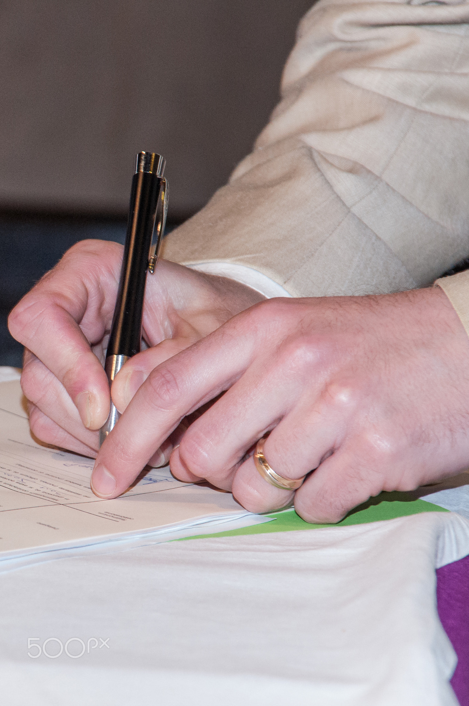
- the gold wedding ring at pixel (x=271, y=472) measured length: 0.8 inches.
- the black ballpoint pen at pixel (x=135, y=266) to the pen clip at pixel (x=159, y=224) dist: 1.4 inches.
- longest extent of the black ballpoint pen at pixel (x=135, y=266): 5.3 inches.
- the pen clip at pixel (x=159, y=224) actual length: 1.8 inches.
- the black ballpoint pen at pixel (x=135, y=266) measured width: 0.5 inches.
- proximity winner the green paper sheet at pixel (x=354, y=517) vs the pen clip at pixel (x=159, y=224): The green paper sheet.
